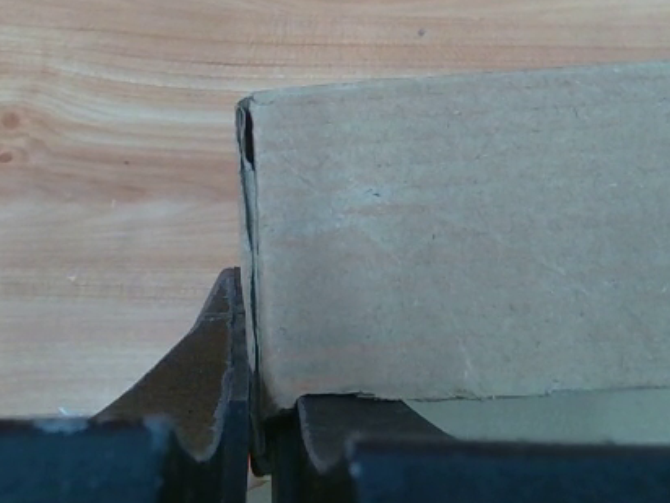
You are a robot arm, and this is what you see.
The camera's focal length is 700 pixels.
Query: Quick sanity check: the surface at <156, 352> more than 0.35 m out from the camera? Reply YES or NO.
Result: NO
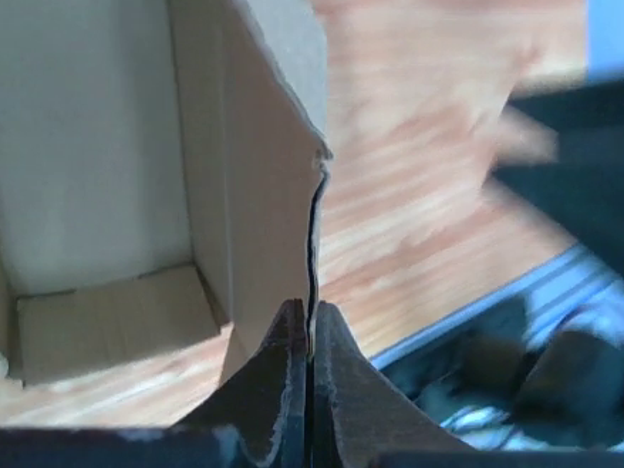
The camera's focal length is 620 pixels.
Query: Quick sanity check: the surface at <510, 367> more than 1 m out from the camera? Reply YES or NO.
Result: NO
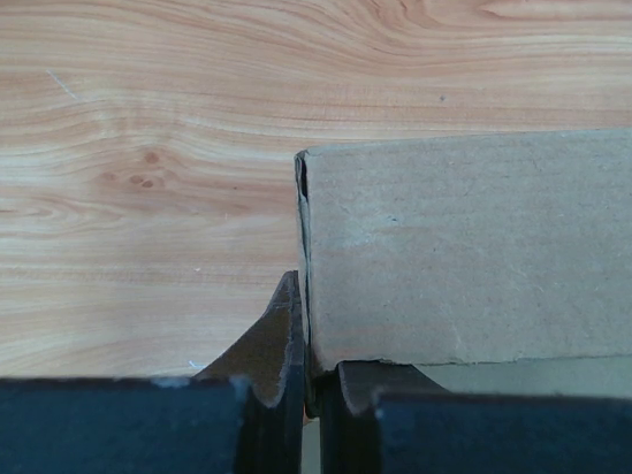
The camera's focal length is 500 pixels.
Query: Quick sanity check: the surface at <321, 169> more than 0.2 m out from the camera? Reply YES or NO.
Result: NO
